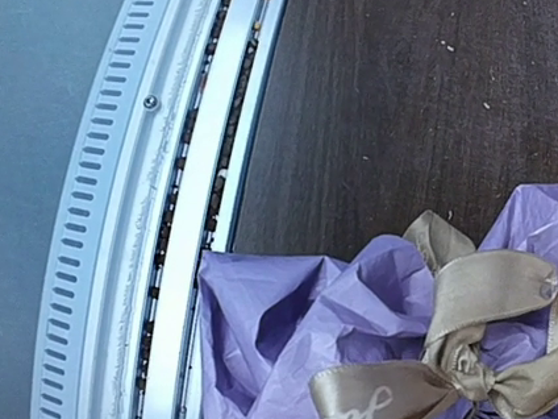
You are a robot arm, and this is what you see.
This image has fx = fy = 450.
What's the camera depth reading for the spot at pixel column 152, row 23? No need to be exact. Tell me briefly.
Answer:
Its depth is about 31 centimetres.
what is distance of the spot at pixel column 208, row 20 to the camera
No need to be exact. Tell me briefly.
Answer:
It's about 31 centimetres away.
Please estimate how far the spot at pixel column 448, row 307 lies from the spot at pixel column 355, row 190. No need to be exact. Tell me briefly.
Answer:
Best guess: 16 centimetres.
camera to the spot at pixel column 25, row 265 distance pls
No need to be exact. Tell me briefly.
Answer:
29 centimetres, roughly.
Give me the range from the camera to the spot at pixel column 448, row 307. No need to be exact. Tell me briefly.
Answer:
Roughly 13 centimetres.
Please estimate how far the spot at pixel column 7, row 124 lies from the spot at pixel column 208, row 20. No need to be exact. Tell me briefly.
Answer:
Looks like 18 centimetres.
I'm checking: the spot at pixel column 554, row 21 further than 20 centimetres from the camera?
Answer:
yes
Depth estimate for the spot at pixel column 355, row 190, please. No need to be exact. Tell me briefly.
Answer:
I'd estimate 28 centimetres.
